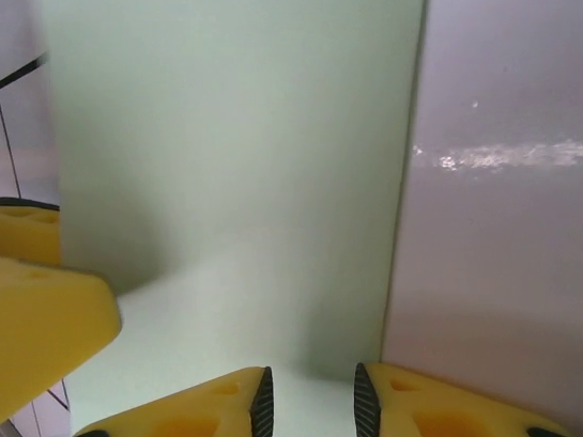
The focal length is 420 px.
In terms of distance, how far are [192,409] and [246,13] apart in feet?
0.27

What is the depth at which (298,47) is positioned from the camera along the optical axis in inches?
3.49

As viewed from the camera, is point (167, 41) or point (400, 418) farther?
point (167, 41)

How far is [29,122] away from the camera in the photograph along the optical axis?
211mm

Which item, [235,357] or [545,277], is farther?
[235,357]

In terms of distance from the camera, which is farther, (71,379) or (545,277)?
(71,379)

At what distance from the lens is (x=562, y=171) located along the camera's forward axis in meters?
0.06

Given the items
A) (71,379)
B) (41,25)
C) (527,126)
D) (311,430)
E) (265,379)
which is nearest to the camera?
(527,126)

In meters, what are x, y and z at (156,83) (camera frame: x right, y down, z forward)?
(-0.040, -0.040, 0.128)

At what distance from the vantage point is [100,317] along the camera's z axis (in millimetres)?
95

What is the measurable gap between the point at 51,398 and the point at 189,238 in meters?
0.25

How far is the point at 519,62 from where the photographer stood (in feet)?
0.20

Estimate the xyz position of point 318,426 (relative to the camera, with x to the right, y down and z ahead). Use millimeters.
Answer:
(7, 53, 106)

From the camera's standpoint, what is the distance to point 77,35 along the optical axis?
15.7 centimetres

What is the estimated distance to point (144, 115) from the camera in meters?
0.14

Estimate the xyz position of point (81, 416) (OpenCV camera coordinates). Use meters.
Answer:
(-0.127, 0.120, 0.255)

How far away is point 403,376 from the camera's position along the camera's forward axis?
80mm

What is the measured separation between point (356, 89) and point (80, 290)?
0.07m

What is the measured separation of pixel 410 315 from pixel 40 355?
0.247 ft

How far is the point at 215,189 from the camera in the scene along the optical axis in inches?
4.63

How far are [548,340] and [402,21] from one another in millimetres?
58

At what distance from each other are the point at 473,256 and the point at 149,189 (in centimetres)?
10.7

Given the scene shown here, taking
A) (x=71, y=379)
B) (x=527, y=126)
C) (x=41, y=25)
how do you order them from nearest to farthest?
(x=527, y=126), (x=41, y=25), (x=71, y=379)
